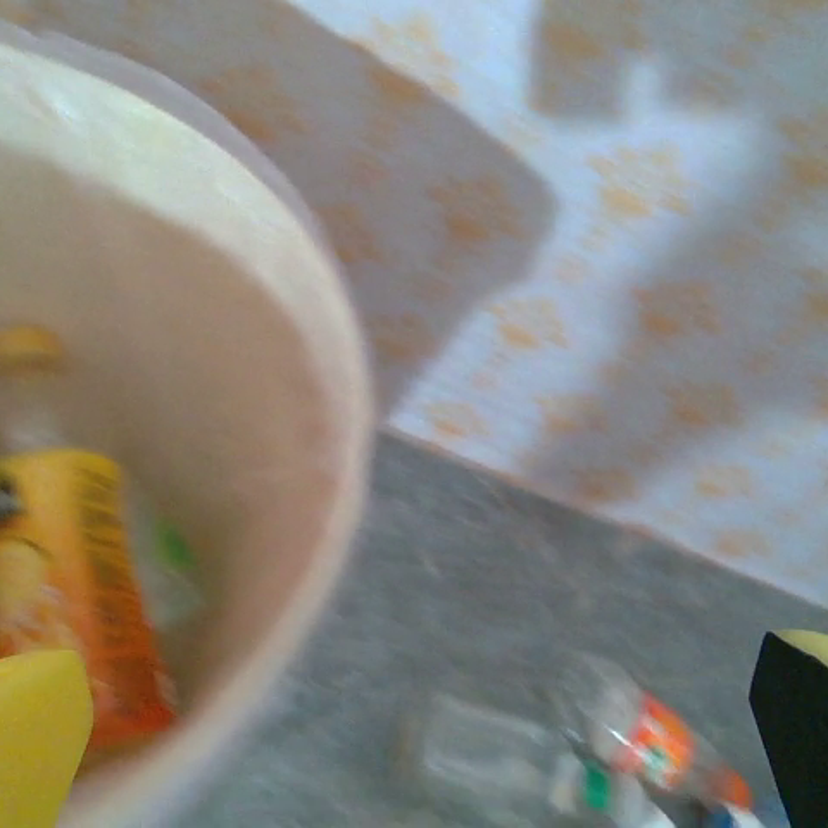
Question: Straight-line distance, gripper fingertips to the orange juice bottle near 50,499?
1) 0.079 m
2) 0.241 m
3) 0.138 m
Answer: 2

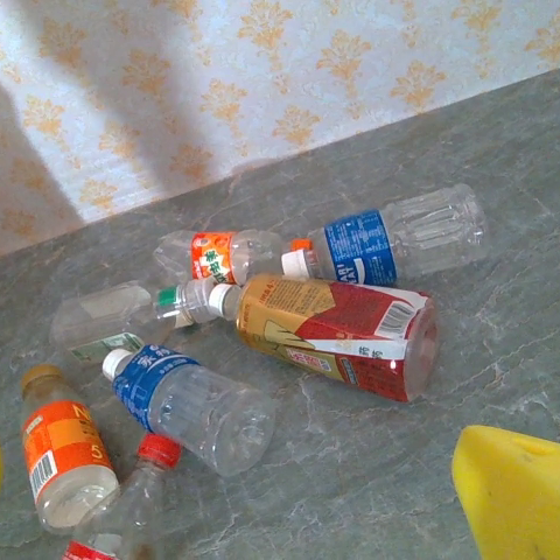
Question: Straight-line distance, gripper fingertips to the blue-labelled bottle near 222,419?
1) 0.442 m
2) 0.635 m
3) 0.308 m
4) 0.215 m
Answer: 4

